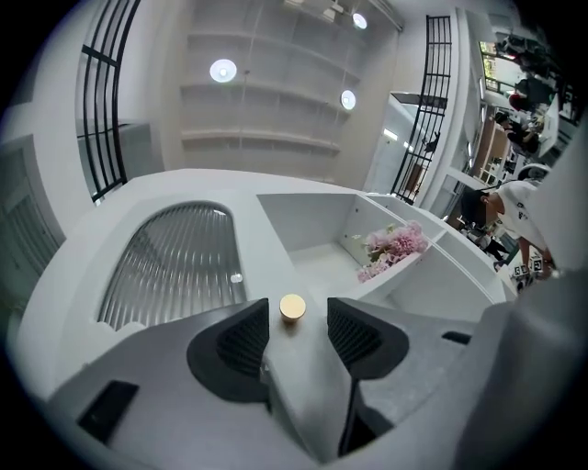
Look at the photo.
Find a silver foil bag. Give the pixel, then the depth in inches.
There isn't a silver foil bag in this view.
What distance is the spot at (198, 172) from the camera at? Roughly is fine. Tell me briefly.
I'd say 54 inches.
